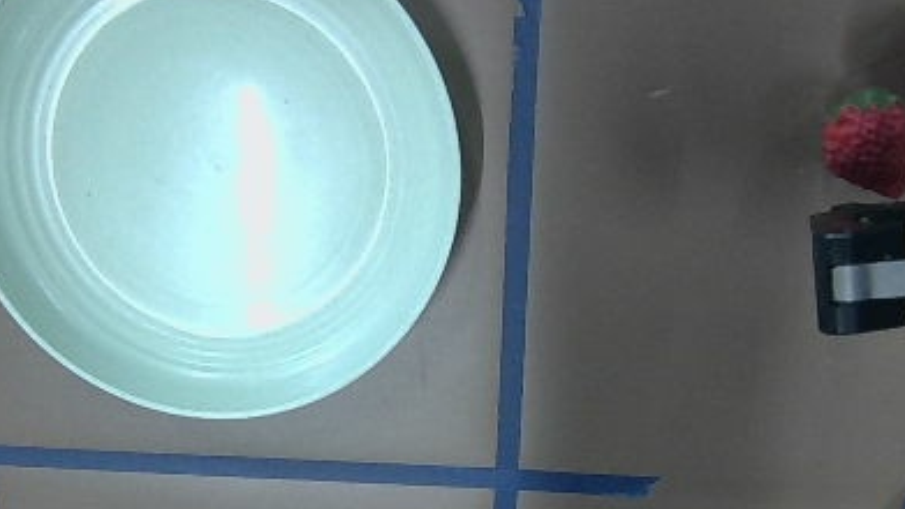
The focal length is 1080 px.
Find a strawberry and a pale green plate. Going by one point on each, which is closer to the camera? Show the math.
Strawberry: at (871, 130), depth ~ 37.9 cm
Pale green plate: at (207, 181), depth ~ 43.3 cm
Compare the depths: 37.9 < 43.3
Closer to the camera: strawberry
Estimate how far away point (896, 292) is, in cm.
26.9
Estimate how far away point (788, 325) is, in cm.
43.3
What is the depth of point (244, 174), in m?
0.430
